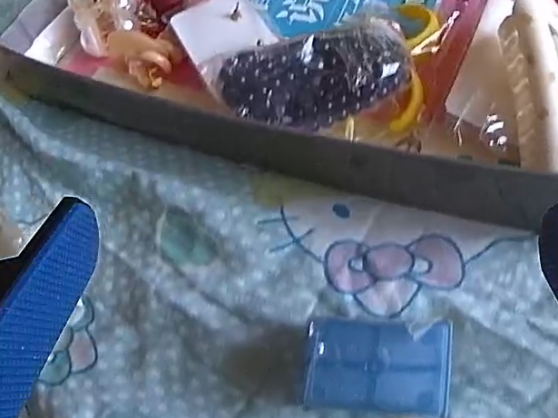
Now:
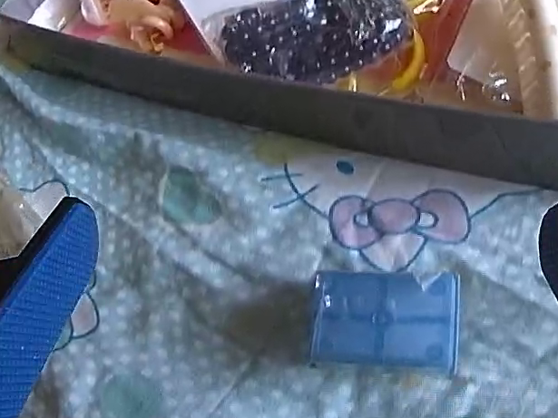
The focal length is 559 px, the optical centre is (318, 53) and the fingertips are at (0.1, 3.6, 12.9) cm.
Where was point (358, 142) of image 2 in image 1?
[355, 185]
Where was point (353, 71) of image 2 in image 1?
[350, 114]
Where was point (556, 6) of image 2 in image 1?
[555, 51]
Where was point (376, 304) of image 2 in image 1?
[369, 352]
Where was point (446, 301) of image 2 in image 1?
[438, 349]
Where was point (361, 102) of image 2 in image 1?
[358, 149]
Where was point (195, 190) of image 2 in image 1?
[192, 231]
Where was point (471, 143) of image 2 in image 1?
[467, 189]
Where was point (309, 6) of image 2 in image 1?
[307, 50]
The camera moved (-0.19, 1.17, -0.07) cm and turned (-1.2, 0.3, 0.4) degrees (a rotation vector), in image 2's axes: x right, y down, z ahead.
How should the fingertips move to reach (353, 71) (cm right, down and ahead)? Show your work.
Match in image 1: (350, 114)
Lens distortion: small
Corrected for the turn = (350, 114) rotated by (1.2, -0.3, -0.4) degrees = (347, 102)
Shift in y = 102 − 71 = 31 px
Pixels from centre = 102 − 53 = 49 px
Depth = (focal length × move down − pixels from centre × move ahead) / shift = (559 × 1.17 − 49 × (-0.07)) / 31 = (654.03 − (-3.43)) / 31 = 657.46 / 31 = 21.2 cm
Right of the camera = (x − centre x) × depth / focal length = (353 − 318) × 21.2 / 559 = 1.3 cm
Down from the camera = (y − centre y) × depth / focal length = (71 − 53) × 21.2 / 559 = 0.7 cm
Offset = (right, down, depth) − fingertips = (1.3, 0.7, 21.2) − (0.1, 3.6, 12.9) = (1.2, -2.9, 8.3) cm
Between the fingers? no
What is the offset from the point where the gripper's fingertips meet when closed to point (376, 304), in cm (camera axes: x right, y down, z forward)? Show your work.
Match in image 1: (369, 352)
Lens distortion: too large to triangulate
Estimated depth ≈ 14.9 cm
Right of the camera ≈ 1.7 cm
Down from the camera ≈ 7.2 cm
Offset = (right, down, depth) − fingertips = (1.7, 7.2, 14.9) − (0.1, 3.6, 12.9) = (1.6, 3.6, 2.0) cm
Between the fingers? no
